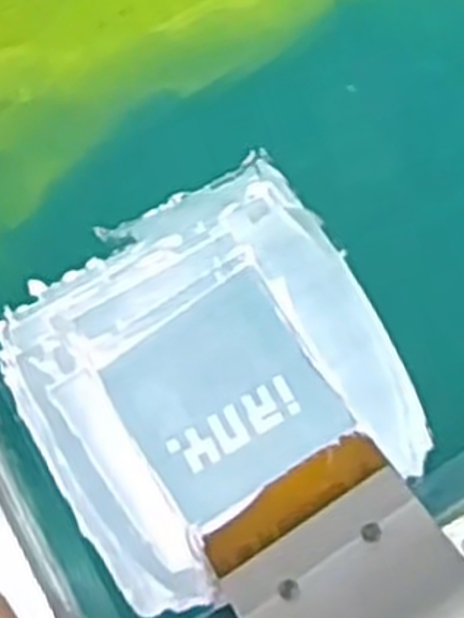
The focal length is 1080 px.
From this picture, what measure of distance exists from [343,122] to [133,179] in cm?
12.3

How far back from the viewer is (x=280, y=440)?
58.2 centimetres

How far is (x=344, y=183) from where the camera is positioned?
0.602 metres

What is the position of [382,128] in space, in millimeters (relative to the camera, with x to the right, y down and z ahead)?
(86, -102, 606)

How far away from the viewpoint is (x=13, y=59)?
24.59 inches

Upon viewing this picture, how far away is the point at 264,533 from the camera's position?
0.557m

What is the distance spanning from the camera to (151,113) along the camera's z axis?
613mm

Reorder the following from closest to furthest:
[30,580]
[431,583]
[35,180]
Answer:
[431,583], [30,580], [35,180]

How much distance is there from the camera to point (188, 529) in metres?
0.575

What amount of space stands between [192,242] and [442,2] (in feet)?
0.668

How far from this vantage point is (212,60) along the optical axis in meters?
0.616

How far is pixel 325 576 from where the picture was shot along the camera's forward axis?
52.7 centimetres

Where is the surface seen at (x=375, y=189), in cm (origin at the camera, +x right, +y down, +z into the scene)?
(8.0, -6.6, 60.0)

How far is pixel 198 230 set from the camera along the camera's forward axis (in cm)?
60.3

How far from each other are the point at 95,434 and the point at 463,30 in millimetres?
307

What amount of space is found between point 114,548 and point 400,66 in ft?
1.001

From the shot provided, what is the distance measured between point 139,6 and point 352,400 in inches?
10.16

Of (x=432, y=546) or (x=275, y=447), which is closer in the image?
(x=432, y=546)

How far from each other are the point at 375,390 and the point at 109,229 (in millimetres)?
170

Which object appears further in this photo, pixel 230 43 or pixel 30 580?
pixel 230 43

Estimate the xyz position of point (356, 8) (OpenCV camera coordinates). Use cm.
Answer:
(7.3, -17.5, 61.7)

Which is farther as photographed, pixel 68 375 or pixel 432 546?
pixel 68 375

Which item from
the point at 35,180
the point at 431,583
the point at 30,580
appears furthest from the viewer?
the point at 35,180
